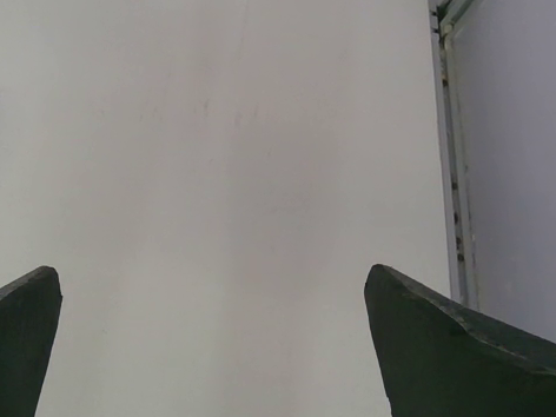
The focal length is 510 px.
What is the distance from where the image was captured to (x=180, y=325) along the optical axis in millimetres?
388

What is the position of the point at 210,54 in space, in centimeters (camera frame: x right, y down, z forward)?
(-7.0, -15.6, 51.1)

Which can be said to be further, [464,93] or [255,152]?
[464,93]

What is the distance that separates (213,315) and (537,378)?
34.1 cm

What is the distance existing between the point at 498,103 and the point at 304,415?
0.39m

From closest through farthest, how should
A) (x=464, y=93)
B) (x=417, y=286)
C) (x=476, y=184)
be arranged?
(x=417, y=286), (x=476, y=184), (x=464, y=93)

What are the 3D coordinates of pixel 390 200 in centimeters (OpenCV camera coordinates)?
(10.5, -0.7, 49.9)

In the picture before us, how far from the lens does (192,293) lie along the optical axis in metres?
0.40

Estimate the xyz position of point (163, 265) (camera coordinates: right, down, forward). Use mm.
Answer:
(-94, 46, 404)

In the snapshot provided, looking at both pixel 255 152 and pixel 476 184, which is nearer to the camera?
pixel 255 152

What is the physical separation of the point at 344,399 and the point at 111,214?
239 mm

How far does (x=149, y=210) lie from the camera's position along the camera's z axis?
1.378ft

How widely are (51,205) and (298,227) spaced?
212 millimetres

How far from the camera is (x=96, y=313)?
37.1cm

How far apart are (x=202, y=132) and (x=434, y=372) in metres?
0.39

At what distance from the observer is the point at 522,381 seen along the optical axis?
3.10 inches

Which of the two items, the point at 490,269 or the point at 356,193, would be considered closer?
the point at 356,193

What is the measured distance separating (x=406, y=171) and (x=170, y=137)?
0.23m

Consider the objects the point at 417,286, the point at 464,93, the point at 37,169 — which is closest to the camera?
the point at 417,286

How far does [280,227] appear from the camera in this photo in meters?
0.45

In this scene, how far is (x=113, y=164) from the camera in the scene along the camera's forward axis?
0.43 m

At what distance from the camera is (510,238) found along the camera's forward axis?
1.665 feet

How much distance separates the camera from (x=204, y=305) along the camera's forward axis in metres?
0.40
